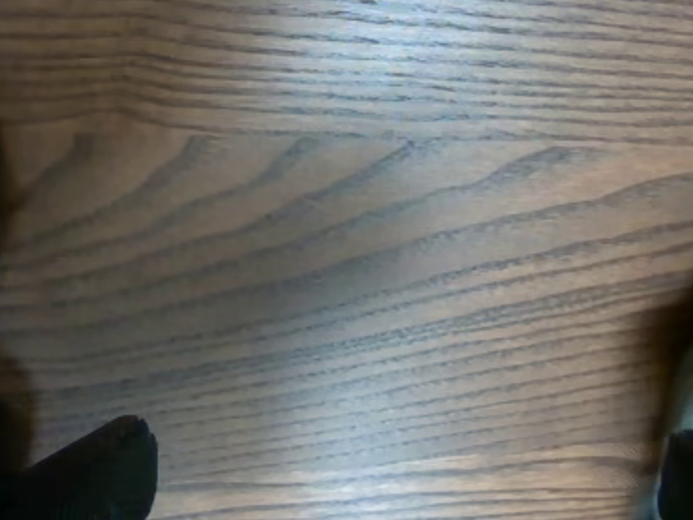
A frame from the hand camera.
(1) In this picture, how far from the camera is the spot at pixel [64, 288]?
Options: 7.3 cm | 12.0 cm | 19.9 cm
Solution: 19.9 cm
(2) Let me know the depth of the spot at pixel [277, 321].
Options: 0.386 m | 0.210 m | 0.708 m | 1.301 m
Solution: 0.210 m
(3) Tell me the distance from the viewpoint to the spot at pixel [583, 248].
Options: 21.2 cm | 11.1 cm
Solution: 21.2 cm
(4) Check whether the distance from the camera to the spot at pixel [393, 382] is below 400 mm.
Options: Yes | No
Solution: Yes
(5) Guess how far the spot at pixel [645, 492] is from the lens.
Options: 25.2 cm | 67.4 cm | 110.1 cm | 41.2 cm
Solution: 25.2 cm
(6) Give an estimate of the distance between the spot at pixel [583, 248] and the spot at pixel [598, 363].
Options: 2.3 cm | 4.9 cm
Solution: 4.9 cm
